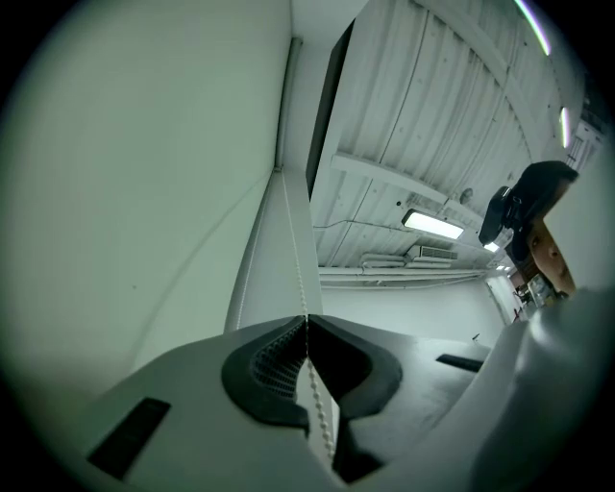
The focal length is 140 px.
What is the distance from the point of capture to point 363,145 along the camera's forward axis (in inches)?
46.10

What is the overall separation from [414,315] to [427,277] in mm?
812

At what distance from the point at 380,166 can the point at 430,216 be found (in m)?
0.892

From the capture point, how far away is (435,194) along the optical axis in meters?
1.275

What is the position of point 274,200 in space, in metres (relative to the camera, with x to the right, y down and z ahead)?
(-0.153, -0.209, 0.640)

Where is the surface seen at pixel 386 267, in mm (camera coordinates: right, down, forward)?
(1339, 368, 2274)

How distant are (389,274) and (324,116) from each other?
7.665 feet

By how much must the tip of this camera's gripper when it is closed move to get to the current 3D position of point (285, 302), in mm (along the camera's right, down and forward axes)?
(-61, 84, 230)

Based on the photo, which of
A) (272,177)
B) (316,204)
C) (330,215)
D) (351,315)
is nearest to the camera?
(272,177)

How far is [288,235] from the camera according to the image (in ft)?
1.634

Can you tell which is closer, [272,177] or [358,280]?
[272,177]

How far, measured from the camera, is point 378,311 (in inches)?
90.55

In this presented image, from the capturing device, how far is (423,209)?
1744 millimetres

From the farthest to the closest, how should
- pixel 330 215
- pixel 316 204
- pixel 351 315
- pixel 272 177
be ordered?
pixel 351 315, pixel 330 215, pixel 316 204, pixel 272 177

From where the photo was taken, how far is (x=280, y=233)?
49.8cm

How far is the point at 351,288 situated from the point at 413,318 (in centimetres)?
148.9

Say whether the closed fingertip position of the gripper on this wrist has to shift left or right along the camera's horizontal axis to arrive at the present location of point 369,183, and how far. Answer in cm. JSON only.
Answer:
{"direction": "right", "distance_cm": 67.8}

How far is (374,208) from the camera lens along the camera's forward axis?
1.724 meters

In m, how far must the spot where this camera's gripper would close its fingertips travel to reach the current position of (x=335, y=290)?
2.439

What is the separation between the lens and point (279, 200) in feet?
2.124

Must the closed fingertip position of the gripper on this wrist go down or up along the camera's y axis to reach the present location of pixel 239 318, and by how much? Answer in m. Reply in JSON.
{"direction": "down", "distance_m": 0.112}

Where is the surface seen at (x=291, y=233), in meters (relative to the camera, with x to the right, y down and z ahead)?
(-0.057, -0.042, 0.507)

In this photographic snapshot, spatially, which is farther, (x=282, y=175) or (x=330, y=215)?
(x=330, y=215)

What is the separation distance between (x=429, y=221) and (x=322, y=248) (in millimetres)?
1478

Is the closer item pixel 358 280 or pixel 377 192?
pixel 377 192

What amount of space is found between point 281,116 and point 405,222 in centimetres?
154.2

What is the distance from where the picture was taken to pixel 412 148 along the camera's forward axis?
1158 mm
